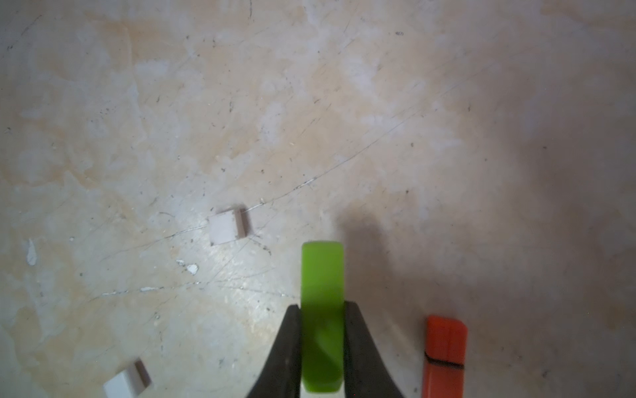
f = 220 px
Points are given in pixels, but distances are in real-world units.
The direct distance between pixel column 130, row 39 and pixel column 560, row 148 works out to 26 centimeters.
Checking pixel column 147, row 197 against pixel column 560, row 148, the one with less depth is pixel column 560, row 148.
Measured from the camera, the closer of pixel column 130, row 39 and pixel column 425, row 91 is pixel column 425, row 91.
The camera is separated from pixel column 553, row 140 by 11 centimeters.
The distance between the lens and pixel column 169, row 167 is 14 centimeters.
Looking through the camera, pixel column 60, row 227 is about 15 centimeters away.
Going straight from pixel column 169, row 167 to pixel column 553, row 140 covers 21 centimeters.
